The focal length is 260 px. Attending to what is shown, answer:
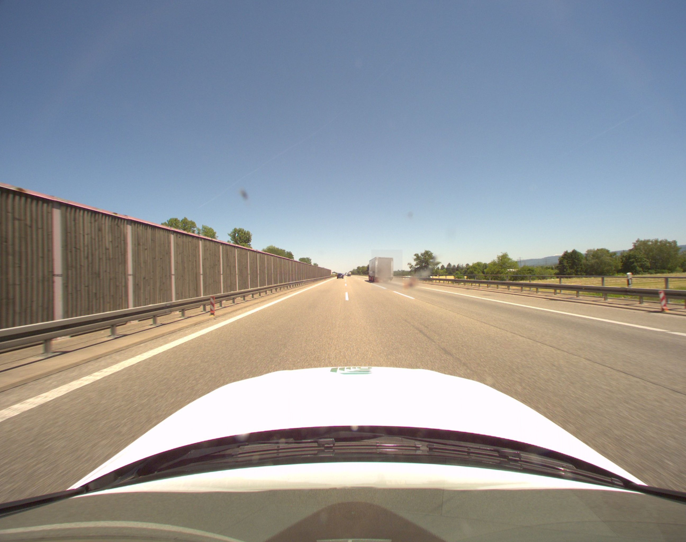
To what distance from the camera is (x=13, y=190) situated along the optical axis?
17.3ft

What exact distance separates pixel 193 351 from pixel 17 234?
4.39 m

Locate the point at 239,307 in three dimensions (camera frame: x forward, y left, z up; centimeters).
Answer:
(1142, 483, -165)

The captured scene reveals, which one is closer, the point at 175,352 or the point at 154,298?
the point at 175,352

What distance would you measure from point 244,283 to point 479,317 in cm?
1432

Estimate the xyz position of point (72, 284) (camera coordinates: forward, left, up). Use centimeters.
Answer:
(641, 687, -38)

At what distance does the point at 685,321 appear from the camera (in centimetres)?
727

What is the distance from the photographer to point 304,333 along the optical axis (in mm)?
6498

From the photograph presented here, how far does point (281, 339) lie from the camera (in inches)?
233

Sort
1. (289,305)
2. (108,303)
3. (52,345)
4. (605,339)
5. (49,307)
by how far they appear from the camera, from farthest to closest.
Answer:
1. (289,305)
2. (108,303)
3. (49,307)
4. (605,339)
5. (52,345)

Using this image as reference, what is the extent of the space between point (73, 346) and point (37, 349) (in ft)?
1.70

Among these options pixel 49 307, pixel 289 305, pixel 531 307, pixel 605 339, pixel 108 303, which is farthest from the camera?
pixel 289 305

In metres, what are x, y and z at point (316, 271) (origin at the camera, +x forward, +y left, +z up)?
(60.02, 7.33, -0.53)

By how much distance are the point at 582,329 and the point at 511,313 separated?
2.51 metres

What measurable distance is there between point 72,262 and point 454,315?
10.8m

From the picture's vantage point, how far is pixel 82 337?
6.15 m

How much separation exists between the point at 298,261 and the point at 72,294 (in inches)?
1224

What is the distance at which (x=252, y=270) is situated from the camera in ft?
61.5

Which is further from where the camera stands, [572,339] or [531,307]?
[531,307]

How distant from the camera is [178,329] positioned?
23.2 ft

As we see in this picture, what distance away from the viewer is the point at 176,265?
10351 millimetres

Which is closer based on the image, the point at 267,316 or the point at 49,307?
the point at 49,307

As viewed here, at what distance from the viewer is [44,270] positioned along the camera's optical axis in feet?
19.0
